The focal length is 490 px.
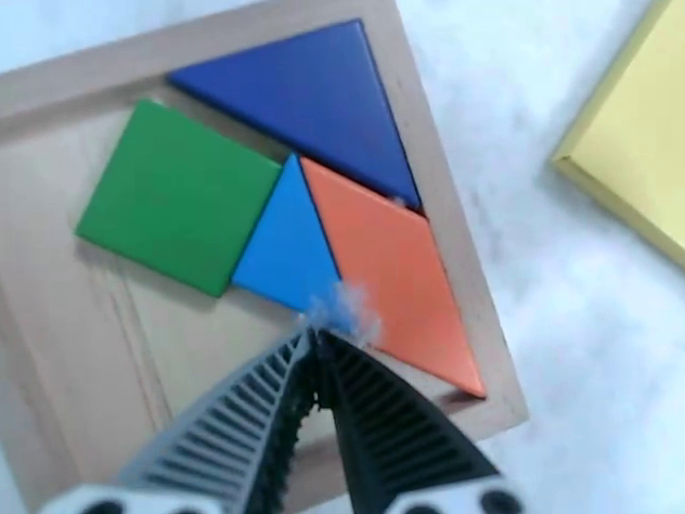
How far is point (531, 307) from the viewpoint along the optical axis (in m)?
0.123

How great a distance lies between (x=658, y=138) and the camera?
11.6 centimetres

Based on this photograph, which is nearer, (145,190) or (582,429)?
(145,190)

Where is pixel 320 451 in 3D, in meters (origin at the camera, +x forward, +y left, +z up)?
(0.120, 0.005, -0.047)

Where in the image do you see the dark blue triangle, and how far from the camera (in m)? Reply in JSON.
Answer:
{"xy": [312, 94], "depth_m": 0.108}

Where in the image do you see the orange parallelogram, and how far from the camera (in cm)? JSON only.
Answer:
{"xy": [392, 279], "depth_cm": 11.3}

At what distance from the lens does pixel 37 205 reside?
10.6cm

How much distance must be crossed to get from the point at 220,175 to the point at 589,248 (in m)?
0.089

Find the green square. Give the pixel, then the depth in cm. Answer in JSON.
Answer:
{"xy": [176, 192], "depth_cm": 10.6}

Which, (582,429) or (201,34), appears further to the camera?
(582,429)

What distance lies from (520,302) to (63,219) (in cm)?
10.8

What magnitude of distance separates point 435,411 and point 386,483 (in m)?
0.018

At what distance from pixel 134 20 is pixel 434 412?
10.5 centimetres

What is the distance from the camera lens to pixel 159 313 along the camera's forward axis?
112 millimetres

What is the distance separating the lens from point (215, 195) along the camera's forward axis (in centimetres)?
10.7

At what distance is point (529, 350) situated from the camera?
0.408 ft

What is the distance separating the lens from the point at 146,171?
0.344 feet

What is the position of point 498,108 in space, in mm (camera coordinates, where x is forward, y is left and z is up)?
(115, -36, 34)

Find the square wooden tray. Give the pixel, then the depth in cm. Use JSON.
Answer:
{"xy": [454, 236], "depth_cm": 11.7}

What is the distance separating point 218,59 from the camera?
10.5 cm

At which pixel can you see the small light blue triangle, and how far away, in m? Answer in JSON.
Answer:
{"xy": [284, 241], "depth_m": 0.109}
